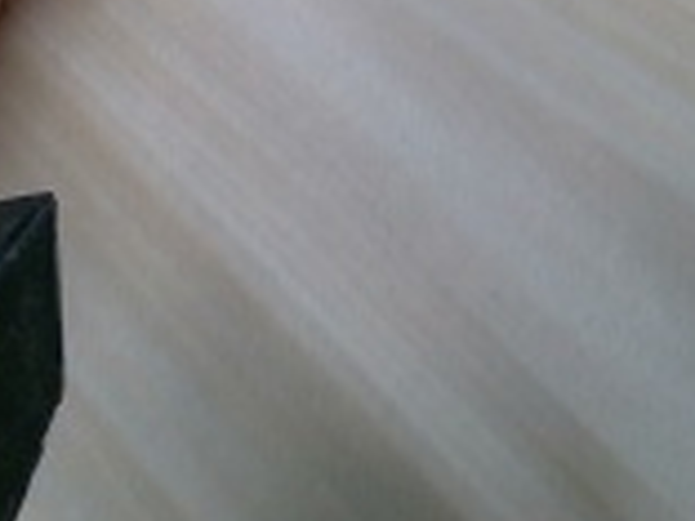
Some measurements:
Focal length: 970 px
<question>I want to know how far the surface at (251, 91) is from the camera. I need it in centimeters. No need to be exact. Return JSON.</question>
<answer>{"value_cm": 16}</answer>
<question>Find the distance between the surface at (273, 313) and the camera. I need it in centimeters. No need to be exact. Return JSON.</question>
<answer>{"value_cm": 14}</answer>
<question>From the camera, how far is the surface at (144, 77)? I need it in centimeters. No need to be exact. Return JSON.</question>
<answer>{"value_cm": 16}</answer>
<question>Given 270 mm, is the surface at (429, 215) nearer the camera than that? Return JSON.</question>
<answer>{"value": true}</answer>
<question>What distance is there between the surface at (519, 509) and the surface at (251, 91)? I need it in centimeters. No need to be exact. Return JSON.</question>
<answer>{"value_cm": 8}</answer>
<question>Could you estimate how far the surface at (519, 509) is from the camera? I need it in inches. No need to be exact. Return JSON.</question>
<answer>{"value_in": 5}</answer>
